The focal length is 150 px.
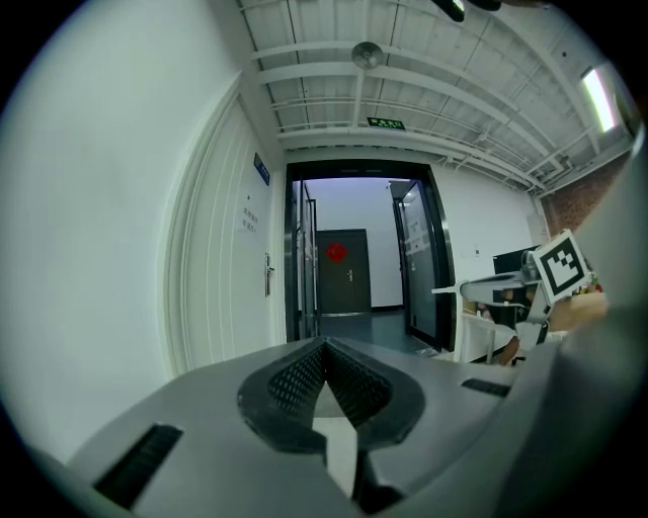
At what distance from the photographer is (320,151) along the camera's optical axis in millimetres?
1816

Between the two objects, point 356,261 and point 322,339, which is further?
point 356,261

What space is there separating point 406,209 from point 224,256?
8.243ft

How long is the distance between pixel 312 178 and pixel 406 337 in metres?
2.776

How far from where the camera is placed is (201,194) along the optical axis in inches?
20.17

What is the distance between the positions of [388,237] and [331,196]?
7.028ft

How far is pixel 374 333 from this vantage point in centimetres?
243.7

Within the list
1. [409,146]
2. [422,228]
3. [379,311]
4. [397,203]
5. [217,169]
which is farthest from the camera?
[379,311]

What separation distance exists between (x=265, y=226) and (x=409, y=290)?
2.242 m

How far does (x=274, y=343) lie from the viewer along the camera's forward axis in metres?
1.162

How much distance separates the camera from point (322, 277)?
418.7cm

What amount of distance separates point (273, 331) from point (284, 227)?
103.3 centimetres

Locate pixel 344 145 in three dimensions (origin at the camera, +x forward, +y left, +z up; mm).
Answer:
(1807, -311, 1568)

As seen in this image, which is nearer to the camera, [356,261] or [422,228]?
[422,228]

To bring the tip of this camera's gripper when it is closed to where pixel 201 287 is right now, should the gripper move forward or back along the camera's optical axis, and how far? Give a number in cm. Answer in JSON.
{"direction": "forward", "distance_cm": 39.6}

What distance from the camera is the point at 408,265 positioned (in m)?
2.265

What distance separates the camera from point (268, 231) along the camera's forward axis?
1.266 meters

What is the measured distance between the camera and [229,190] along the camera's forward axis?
706 mm

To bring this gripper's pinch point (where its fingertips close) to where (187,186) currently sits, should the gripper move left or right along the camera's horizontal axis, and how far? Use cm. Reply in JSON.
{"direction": "left", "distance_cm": 47.3}

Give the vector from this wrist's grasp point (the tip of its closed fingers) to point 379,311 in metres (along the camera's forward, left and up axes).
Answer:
(3.790, -1.544, -1.373)

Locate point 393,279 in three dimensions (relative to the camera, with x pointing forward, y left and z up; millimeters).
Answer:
(4043, -1999, -588)

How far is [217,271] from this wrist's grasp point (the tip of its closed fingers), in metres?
0.695

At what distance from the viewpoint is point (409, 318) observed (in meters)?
2.147

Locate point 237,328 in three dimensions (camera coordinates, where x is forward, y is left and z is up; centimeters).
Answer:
(71.5, 45.1, -37.2)

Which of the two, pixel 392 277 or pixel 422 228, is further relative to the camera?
pixel 392 277

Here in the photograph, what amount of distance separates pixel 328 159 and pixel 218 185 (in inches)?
63.45

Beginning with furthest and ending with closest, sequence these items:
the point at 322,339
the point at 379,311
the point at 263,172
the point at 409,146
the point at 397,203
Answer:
the point at 379,311 > the point at 397,203 > the point at 409,146 > the point at 263,172 > the point at 322,339
